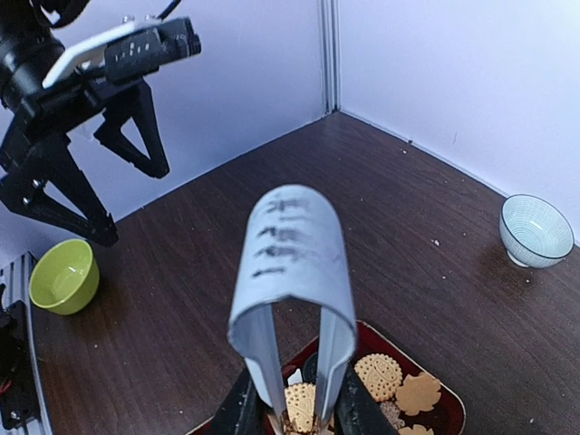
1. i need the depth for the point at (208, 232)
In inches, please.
16.6 inches.
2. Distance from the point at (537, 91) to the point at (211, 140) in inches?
22.2 inches.
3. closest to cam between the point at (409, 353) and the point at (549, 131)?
The point at (409, 353).
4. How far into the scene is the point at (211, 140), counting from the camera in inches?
22.1 inches.
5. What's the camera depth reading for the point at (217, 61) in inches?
19.0 inches.
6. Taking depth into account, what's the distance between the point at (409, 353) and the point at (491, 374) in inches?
3.8 inches.
